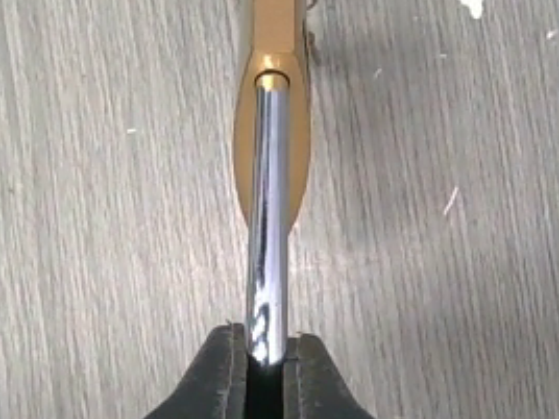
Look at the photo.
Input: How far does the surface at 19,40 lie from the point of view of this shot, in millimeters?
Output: Close to 301 millimeters.
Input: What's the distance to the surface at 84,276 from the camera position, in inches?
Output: About 11.4 inches.
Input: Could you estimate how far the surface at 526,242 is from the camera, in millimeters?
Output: Estimated at 260 millimeters.
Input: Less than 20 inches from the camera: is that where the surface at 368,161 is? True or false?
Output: true
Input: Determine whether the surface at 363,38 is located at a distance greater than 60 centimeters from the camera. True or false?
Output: false
